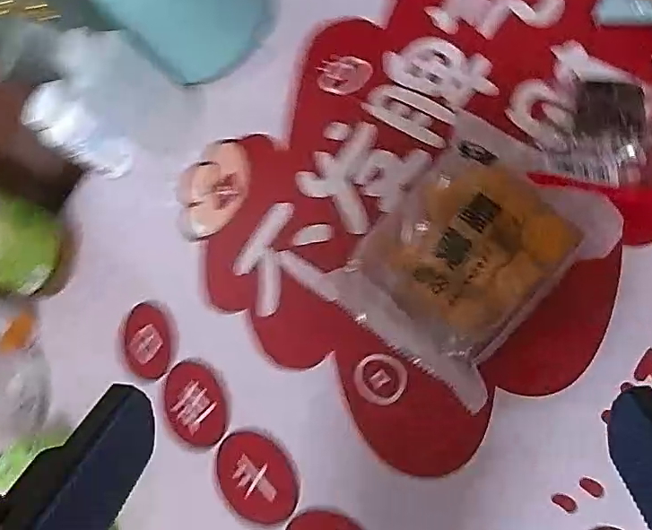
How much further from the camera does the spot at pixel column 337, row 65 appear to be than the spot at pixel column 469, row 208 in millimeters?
Seen from the camera, the spot at pixel column 337, row 65 lies further off than the spot at pixel column 469, row 208 by about 126 mm.
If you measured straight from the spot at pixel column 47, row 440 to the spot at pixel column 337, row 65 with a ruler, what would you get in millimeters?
Measured in 3D, the distance from the spot at pixel column 47, row 440 to the spot at pixel column 337, row 65 is 369 mm.
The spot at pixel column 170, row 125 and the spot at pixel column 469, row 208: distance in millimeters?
The 3D distance between the spot at pixel column 170, row 125 and the spot at pixel column 469, row 208 comes to 274 mm.
